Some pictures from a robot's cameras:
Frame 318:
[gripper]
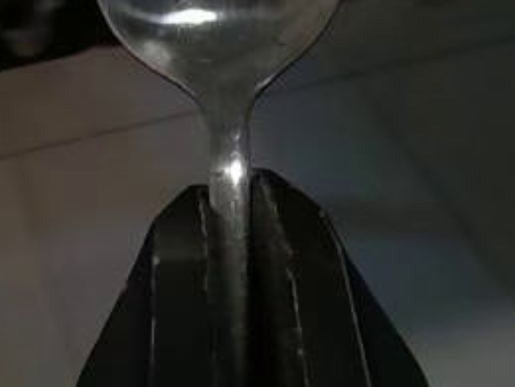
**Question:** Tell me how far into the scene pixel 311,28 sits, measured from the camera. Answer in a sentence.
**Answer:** It's roughly 120 mm from the lens.

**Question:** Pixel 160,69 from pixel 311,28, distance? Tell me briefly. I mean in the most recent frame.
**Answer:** Close to 23 mm.

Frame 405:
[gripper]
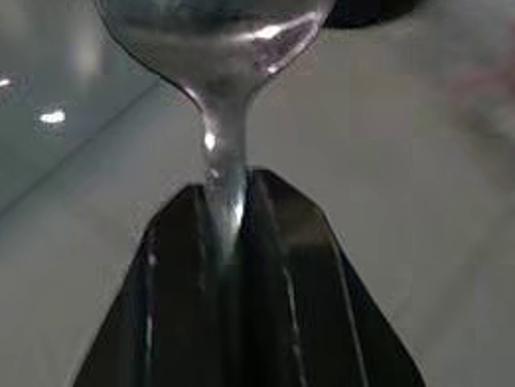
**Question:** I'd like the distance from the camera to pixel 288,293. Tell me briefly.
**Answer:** Maybe 79 mm.

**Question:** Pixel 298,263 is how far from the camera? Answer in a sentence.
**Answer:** Its depth is about 83 mm.

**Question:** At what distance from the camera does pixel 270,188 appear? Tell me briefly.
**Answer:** Maybe 97 mm.

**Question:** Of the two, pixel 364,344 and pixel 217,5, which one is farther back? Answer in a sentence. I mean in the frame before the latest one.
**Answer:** I'd go with pixel 217,5.

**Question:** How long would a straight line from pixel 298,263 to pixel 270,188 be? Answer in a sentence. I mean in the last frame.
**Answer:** It's about 16 mm.

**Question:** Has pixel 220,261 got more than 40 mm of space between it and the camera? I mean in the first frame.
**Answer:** Yep.

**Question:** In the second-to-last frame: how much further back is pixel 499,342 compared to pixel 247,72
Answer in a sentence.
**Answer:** Pixel 499,342 is 892 mm farther back.

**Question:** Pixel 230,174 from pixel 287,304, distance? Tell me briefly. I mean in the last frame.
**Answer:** Looks like 26 mm.

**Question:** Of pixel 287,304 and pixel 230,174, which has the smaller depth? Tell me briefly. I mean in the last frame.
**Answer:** Closer: pixel 287,304

